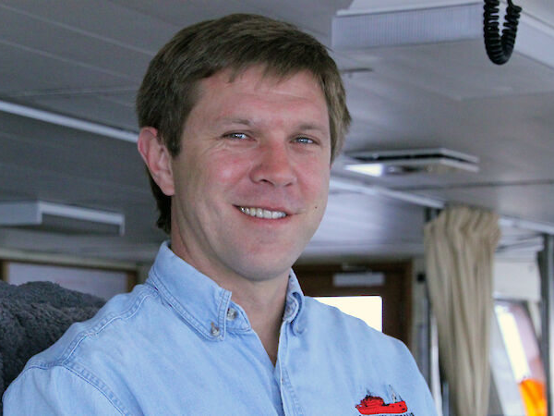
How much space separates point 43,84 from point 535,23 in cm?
221

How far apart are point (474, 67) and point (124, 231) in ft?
21.5

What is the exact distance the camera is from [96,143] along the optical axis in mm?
5906

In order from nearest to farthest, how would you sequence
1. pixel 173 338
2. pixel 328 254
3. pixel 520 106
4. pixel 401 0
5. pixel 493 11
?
pixel 173 338 → pixel 493 11 → pixel 401 0 → pixel 520 106 → pixel 328 254

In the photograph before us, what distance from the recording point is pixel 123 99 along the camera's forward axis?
4.84m

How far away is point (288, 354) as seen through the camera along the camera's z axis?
4.50ft

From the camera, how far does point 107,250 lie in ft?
40.2

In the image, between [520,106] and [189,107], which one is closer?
[189,107]

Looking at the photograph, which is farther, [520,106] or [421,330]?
[421,330]

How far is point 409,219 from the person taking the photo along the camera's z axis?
30.1 feet

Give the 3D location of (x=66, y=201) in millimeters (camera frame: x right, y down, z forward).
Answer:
(-1749, -58, 8294)

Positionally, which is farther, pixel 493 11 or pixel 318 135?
pixel 493 11

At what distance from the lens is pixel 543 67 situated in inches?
147

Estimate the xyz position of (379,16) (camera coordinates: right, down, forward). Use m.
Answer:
(0.36, -0.67, 3.50)

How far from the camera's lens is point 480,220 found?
7.80 metres

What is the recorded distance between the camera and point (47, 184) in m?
7.43

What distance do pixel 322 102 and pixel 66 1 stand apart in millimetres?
2175

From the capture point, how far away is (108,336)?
1.22 metres

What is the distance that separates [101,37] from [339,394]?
268 centimetres

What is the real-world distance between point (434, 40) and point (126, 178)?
4082 millimetres

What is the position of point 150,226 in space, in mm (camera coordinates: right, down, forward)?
(-1268, 191, 10036)

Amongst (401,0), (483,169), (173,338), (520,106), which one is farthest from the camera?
(483,169)

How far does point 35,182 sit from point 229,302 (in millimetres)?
6270
